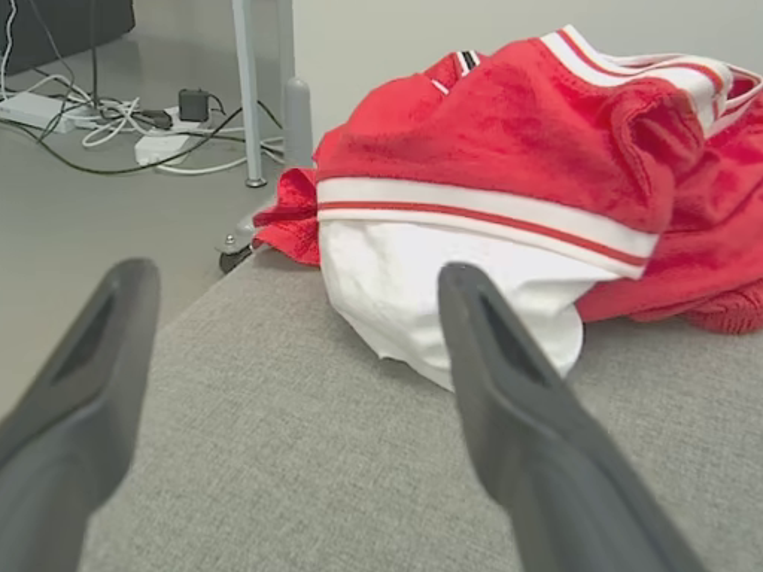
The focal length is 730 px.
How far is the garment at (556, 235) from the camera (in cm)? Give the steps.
Real size ~ 12.2 cm
Edges: (515, 43), (579, 340)
Apparent size = sqrt((579 - 515)**2 + (340 - 43)**2) = 304 px
Distance = focal length * real size / apparent size = 730 * 12.2 / 304 = 29.3 cm
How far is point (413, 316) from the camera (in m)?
0.278
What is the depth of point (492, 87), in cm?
29.3
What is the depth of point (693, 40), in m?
0.768
